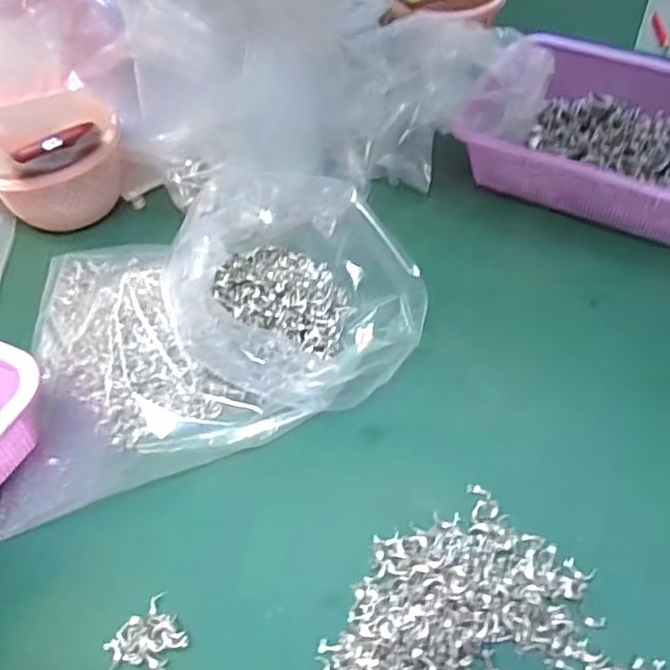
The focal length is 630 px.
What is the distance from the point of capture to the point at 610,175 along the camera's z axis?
24.17 inches

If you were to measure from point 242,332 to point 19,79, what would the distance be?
388 millimetres

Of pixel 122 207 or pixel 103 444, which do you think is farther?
pixel 122 207

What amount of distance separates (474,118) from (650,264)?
0.230m

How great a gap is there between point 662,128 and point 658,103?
39mm

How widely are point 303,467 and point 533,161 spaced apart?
1.271 feet

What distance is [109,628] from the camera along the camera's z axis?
1.400 feet

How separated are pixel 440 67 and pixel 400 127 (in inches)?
2.91

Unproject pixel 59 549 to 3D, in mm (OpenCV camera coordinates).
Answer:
(-196, 156, 465)

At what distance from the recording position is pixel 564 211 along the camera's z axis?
0.646 m

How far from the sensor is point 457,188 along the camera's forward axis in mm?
701

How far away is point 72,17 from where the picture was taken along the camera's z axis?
2.467ft

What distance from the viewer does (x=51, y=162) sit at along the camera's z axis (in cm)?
60.2

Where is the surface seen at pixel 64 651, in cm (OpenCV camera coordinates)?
(-17.7, 20.9, 42.2)

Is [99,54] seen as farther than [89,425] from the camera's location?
Yes

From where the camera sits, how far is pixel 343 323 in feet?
1.896

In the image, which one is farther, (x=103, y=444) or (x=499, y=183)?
(x=499, y=183)

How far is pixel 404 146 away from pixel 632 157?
0.788 feet

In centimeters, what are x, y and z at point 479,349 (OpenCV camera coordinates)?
(13.6, 1.5, 58.0)

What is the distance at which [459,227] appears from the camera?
0.663m

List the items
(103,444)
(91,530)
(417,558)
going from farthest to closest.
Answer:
(103,444), (91,530), (417,558)

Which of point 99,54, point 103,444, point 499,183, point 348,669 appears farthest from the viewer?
point 99,54

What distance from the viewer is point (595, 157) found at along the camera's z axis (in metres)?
0.632
